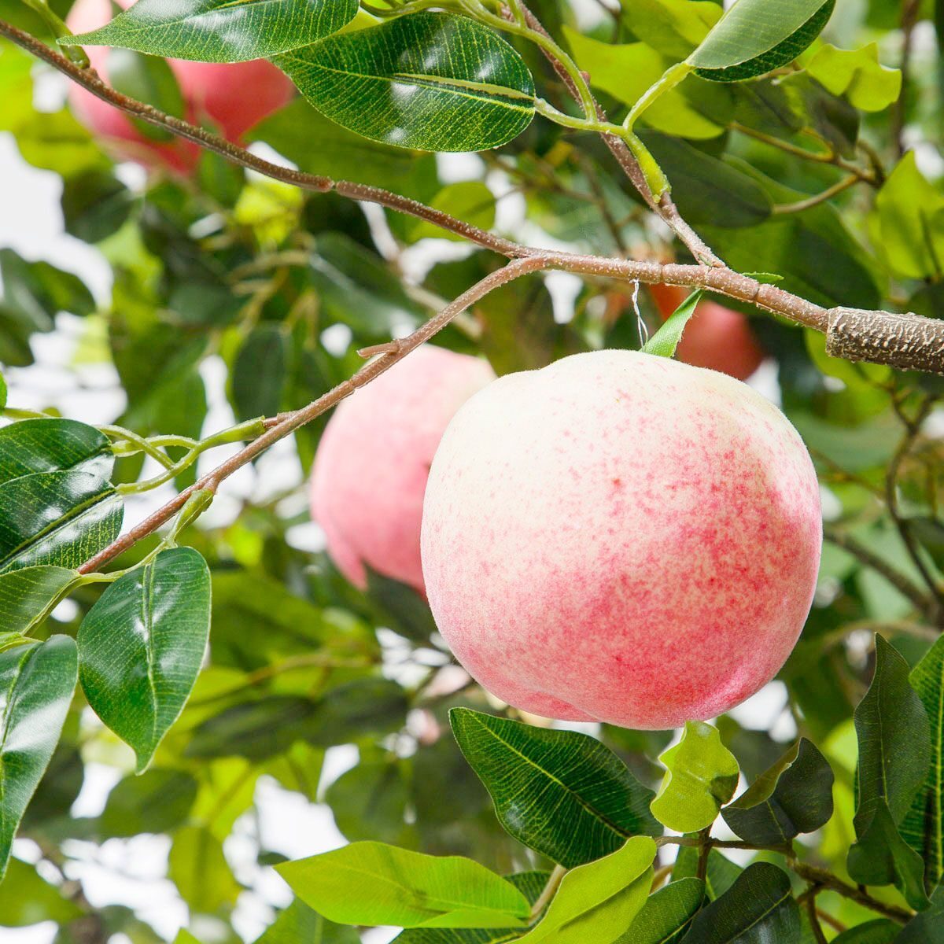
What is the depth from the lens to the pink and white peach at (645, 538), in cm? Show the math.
Edges: (421, 538), (821, 538)
Physical size across the line of sight: about 8.0 cm
Size in the image = 821 - 421 = 400 px
Focal length: about 3710 px
Depth = focal length * physical size / size in the image = 3710 * 8.0 / 400 = 74.2 cm
